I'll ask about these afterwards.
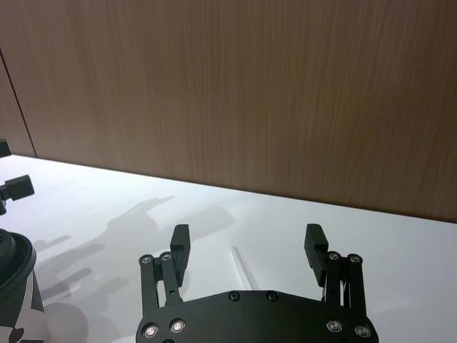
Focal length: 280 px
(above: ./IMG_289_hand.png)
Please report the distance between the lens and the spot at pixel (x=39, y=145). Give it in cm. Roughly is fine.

59

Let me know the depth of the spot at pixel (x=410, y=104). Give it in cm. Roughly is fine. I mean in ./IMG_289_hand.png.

34

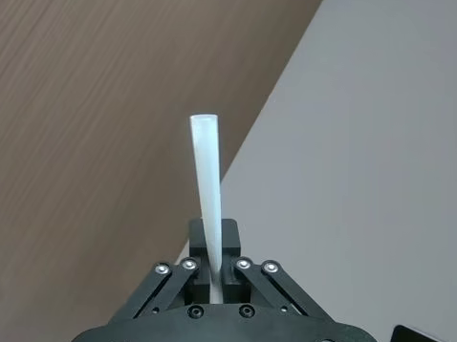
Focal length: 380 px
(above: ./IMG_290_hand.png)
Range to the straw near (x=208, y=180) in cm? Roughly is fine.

15

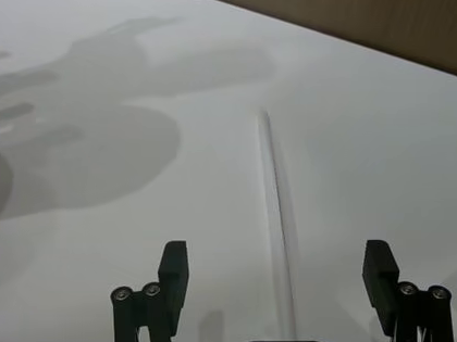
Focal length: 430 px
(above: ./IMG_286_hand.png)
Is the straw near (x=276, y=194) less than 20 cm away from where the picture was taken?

No.

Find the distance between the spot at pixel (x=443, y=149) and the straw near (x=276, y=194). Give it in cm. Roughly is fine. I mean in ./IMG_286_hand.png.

13

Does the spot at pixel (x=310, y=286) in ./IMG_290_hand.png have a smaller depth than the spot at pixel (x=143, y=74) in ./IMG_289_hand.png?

No.

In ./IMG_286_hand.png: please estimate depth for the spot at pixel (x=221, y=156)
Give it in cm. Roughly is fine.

28

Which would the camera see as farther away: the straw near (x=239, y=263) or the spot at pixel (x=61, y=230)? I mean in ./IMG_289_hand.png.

spot at pixel (x=61, y=230)

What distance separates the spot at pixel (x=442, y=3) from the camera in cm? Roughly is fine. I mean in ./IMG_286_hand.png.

32

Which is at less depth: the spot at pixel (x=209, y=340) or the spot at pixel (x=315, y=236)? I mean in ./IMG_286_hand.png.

spot at pixel (x=209, y=340)

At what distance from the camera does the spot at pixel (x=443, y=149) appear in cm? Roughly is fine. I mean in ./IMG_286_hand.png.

29

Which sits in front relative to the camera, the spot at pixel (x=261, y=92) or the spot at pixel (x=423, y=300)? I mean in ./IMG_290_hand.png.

spot at pixel (x=423, y=300)

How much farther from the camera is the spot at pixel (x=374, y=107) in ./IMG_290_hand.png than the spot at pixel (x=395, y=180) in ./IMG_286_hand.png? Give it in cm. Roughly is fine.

46

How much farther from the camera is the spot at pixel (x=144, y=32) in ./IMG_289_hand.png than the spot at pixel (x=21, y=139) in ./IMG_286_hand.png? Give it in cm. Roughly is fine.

12

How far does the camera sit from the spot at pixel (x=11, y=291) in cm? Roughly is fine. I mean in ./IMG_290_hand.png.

42

